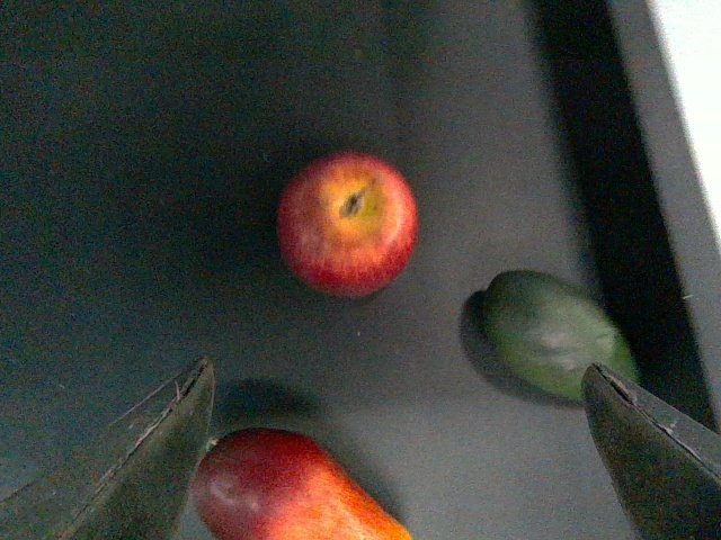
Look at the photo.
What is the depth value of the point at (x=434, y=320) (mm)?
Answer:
I'd say 277 mm.
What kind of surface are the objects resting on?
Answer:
They are resting on the dark, flat bottom of what looks like a bin or tray with raised sides.
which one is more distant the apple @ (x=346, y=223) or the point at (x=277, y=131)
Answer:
The point at (x=277, y=131) is further.
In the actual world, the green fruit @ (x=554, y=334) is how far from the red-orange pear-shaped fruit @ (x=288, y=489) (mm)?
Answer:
About 152 mm apart.
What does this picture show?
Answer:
A gripper's two fingers reach over a dark container holding a red apple, a dark green oval fruit or vegetable, and a red-orange fruit.
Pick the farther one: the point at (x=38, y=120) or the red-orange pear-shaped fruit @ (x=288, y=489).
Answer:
The point at (x=38, y=120) is more distant.
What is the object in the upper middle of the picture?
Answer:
It is a round red apple with a yellow patch around its stem.
